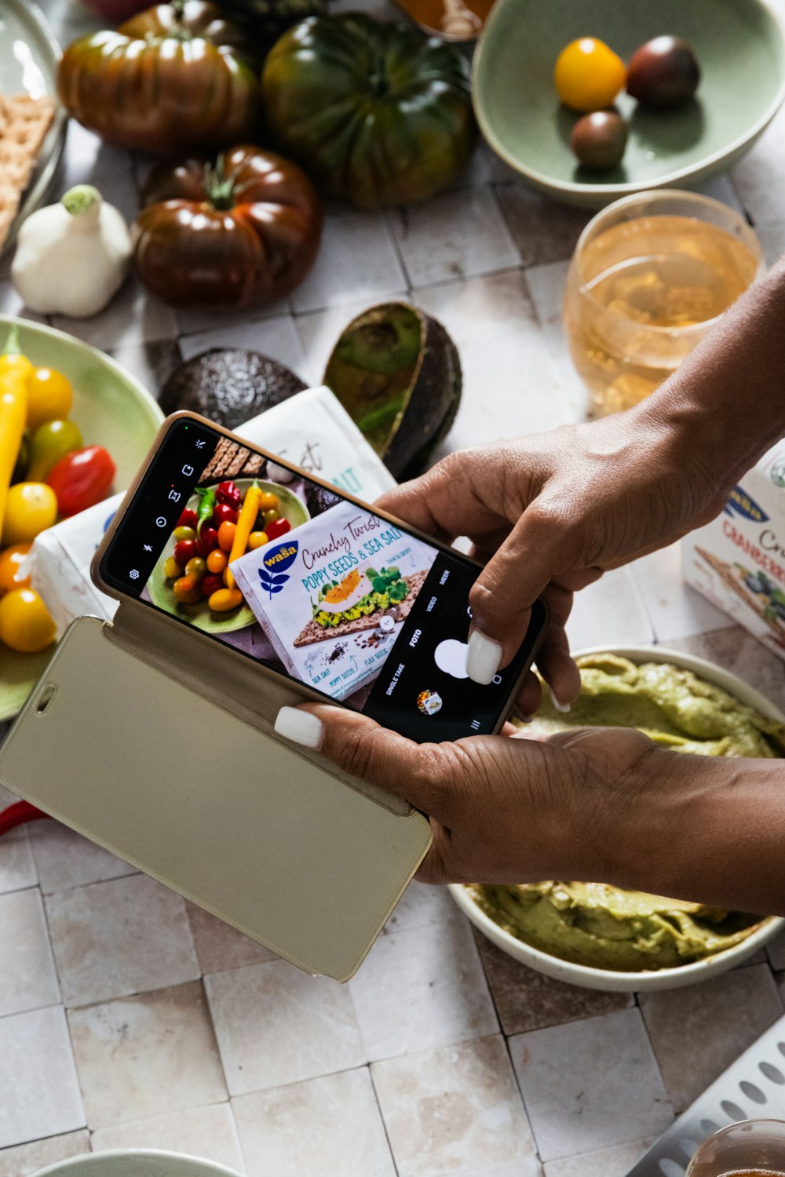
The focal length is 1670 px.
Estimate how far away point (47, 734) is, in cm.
57.6
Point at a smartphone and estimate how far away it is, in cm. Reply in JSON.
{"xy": [308, 583], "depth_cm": 60.1}
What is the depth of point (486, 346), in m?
0.781
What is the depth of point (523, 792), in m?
0.585
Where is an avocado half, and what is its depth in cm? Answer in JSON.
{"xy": [396, 383], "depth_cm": 72.4}
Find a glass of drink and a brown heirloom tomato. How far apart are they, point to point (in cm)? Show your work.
Glass of drink: at (651, 289), depth ≈ 73.2 cm
Brown heirloom tomato: at (226, 230), depth ≈ 74.2 cm
Offset in the image plane ≈ 18.9 cm
Depth offset = 74.2 - 73.2 = 1.0 cm
Total distance = √(offset in the image plane² + depth offset²) = √(18.9² + 1.0²) = 18.9 cm
